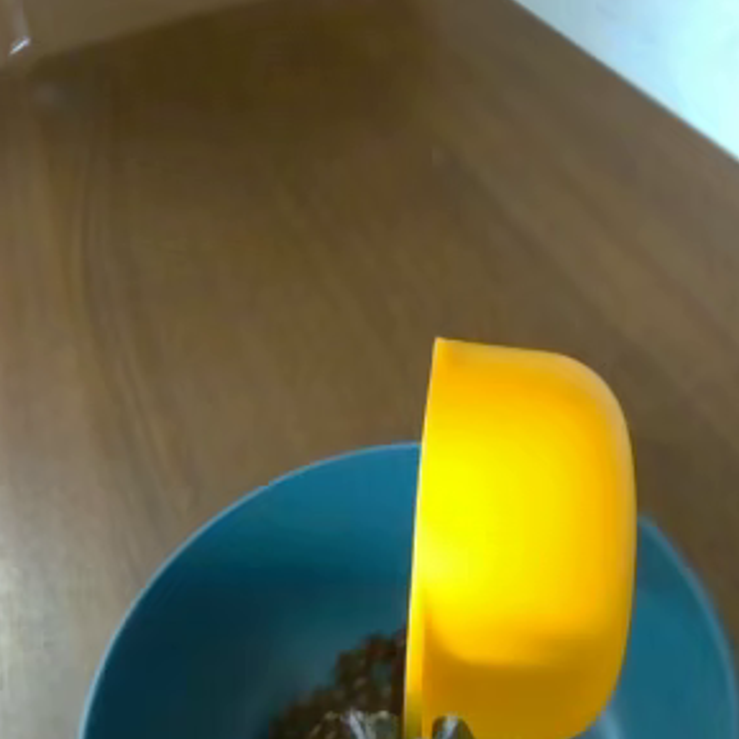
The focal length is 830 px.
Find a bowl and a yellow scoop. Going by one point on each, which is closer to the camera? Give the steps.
Bowl: at (282, 584), depth ≈ 27.8 cm
Yellow scoop: at (525, 497), depth ≈ 11.2 cm
Compare the depths: 11.2 < 27.8
Closer: yellow scoop
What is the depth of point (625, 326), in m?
0.447
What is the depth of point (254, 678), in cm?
27.4
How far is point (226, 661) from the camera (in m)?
0.267
